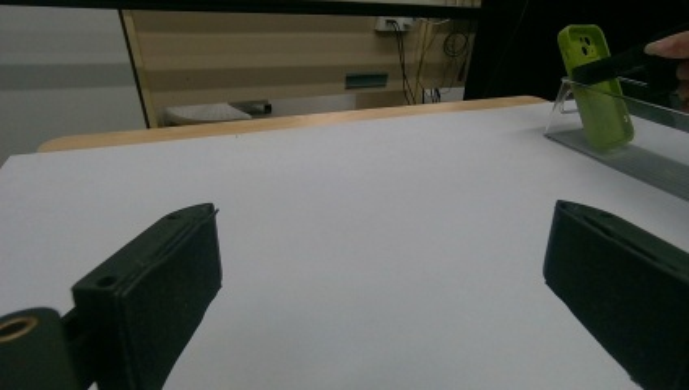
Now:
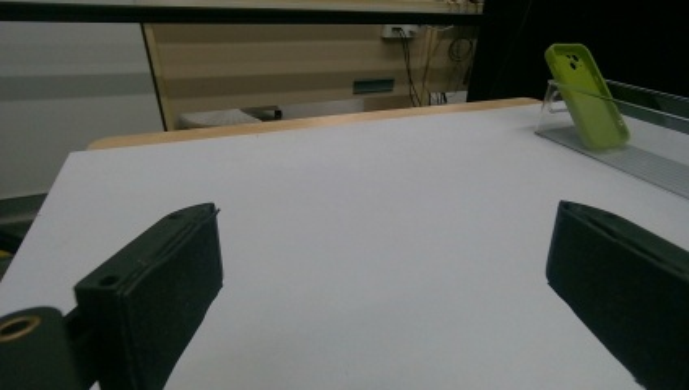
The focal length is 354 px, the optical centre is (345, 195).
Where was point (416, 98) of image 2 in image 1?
[410, 94]
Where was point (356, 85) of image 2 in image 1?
[348, 79]
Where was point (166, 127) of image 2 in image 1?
[148, 122]
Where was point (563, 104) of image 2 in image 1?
[573, 104]
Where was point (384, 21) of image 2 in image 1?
[378, 13]
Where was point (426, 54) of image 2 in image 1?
[421, 48]
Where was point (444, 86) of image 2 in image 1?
[438, 82]
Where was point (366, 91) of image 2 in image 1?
[358, 86]
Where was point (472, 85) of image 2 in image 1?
[468, 82]
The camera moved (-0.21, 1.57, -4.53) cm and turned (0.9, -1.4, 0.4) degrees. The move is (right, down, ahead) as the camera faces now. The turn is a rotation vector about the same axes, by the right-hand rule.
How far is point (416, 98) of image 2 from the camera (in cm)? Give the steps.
Same point in image 1: (410, 94)
Lens distortion: small
Corrected for the turn = (410, 94) rotated by (-0.9, 1.4, -0.4) degrees = (418, 99)
Disparity in x = 418 - 416 = 2 px, too small to triangulate
Estimated depth ≈ 176.3 cm
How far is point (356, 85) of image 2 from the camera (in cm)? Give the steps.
Same point in image 1: (348, 79)
Lens distortion: small
Corrected for the turn = (348, 79) rotated by (-0.9, 1.4, -0.4) degrees = (356, 85)
Disparity in x = 356 - 356 = 0 px, too small to triangulate
Estimated depth ≈ 160.4 cm
